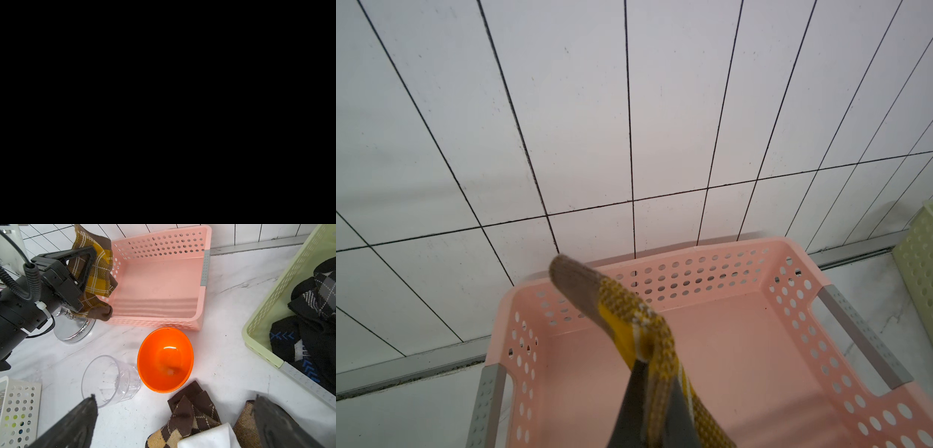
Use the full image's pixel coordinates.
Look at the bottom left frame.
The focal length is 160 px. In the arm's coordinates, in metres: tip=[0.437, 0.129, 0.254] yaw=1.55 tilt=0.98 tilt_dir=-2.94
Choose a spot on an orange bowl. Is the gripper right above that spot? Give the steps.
Orange bowl: pixel (164, 361)
Spot straight below the gripper: (212, 405)
Error right in the image ~ -0.092 m
Error up in the image ~ 0.077 m
Image right, in the arm's axes = (cos(yaw), sin(yaw)) = (cos(1.55), sin(1.55)) = (0.021, 1.000)
Image up, in the arm's axes = (-sin(yaw), cos(yaw)) = (-1.000, 0.021)
Move = error right * image right + error up * image up = -0.092 * (0.021, 1.000) + 0.077 * (-1.000, 0.021) = (-0.079, -0.090) m
New position = tip + move = (0.437, 0.129) + (-0.079, -0.090) = (0.358, 0.039) m
Distance to move = sqrt((-0.079)**2 + (-0.090)**2) = 0.120 m
Lined up (within 0.02 m)? 0.120 >= 0.02, so no
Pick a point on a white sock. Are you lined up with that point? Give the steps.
White sock: pixel (209, 444)
Spot straight below the gripper: (212, 405)
Error right in the image ~ -0.006 m
Error up in the image ~ -0.047 m
Image right, in the arm's axes = (cos(yaw), sin(yaw)) = (cos(1.55), sin(1.55)) = (0.021, 1.000)
Image up, in the arm's axes = (-sin(yaw), cos(yaw)) = (-1.000, 0.021)
Move = error right * image right + error up * image up = -0.006 * (0.021, 1.000) + (-0.047) * (-1.000, 0.021) = (0.047, -0.007) m
New position = tip + move = (0.437, 0.129) + (0.047, -0.007) = (0.484, 0.122) m
Distance to move = sqrt(0.047**2 + (-0.007)**2) = 0.048 m
Lined up (within 0.02 m)? 0.048 >= 0.02, so no
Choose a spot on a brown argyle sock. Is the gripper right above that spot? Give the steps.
Brown argyle sock: pixel (189, 419)
Spot straight below the gripper: (212, 405)
Error right in the image ~ -0.035 m
Error up in the image ~ -0.019 m
Image right, in the arm's axes = (cos(yaw), sin(yaw)) = (cos(1.55), sin(1.55)) = (0.021, 1.000)
Image up, in the arm's axes = (-sin(yaw), cos(yaw)) = (-1.000, 0.021)
Move = error right * image right + error up * image up = -0.035 * (0.021, 1.000) + (-0.019) * (-1.000, 0.021) = (0.018, -0.035) m
New position = tip + move = (0.437, 0.129) + (0.018, -0.035) = (0.455, 0.094) m
Distance to move = sqrt(0.018**2 + (-0.035)**2) = 0.039 m
Lined up (within 0.02 m)? 0.039 >= 0.02, so no
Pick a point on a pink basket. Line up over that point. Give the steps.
Pink basket: pixel (162, 284)
Spot straight below the gripper: (212, 405)
Error right in the image ~ -0.108 m
Error up in the image ~ 0.271 m
Image right, in the arm's axes = (cos(yaw), sin(yaw)) = (cos(1.55), sin(1.55)) = (0.021, 1.000)
Image up, in the arm's axes = (-sin(yaw), cos(yaw)) = (-1.000, 0.021)
Move = error right * image right + error up * image up = -0.108 * (0.021, 1.000) + 0.271 * (-1.000, 0.021) = (-0.273, -0.102) m
New position = tip + move = (0.437, 0.129) + (-0.273, -0.102) = (0.164, 0.027) m
Distance to move = sqrt((-0.273)**2 + (-0.102)**2) = 0.291 m
Lined up to begin with (within 0.02 m)? 0.291 >= 0.02, so no
